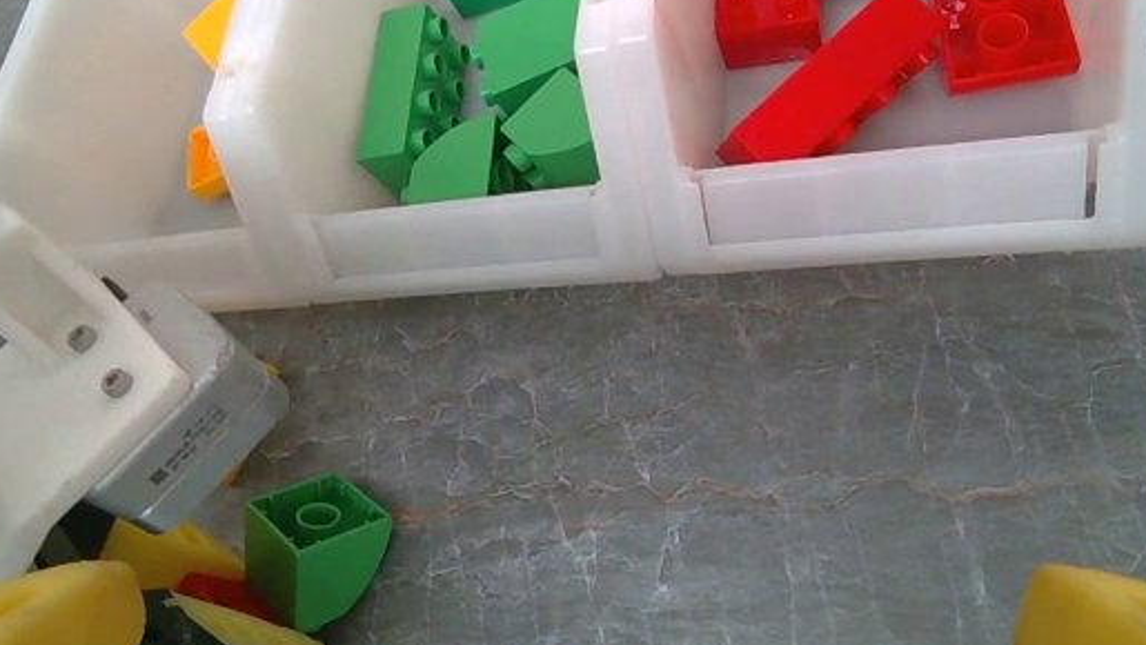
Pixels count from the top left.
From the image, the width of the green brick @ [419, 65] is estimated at 3.3 cm.
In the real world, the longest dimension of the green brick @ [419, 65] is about 6.8 cm.
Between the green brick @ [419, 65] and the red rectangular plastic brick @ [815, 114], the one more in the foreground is the red rectangular plastic brick.
